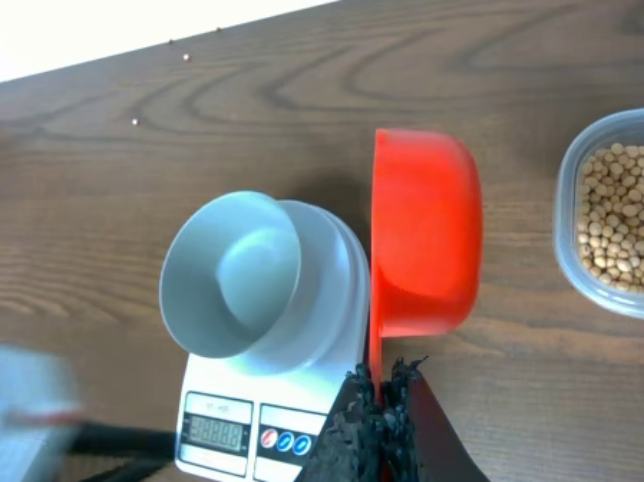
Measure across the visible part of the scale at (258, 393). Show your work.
Real size ≈ 22.0 cm
Edges: (209, 478), (347, 227)
Size in the image = sqrt((347 - 209)^2 + (478 - 227)^2) = 286 px
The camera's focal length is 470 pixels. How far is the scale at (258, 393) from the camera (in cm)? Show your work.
Distance from the camera = focal length * real size / size in the image = 470 * 22.0 / 286 = 36.2 cm
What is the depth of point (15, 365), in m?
0.147
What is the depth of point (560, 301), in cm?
31.5
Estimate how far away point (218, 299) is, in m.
0.368
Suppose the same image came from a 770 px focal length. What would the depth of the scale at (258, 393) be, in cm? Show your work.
Distance from the camera = focal length * real size / size in the image = 770 * 22.0 / 286 = 59.2 cm
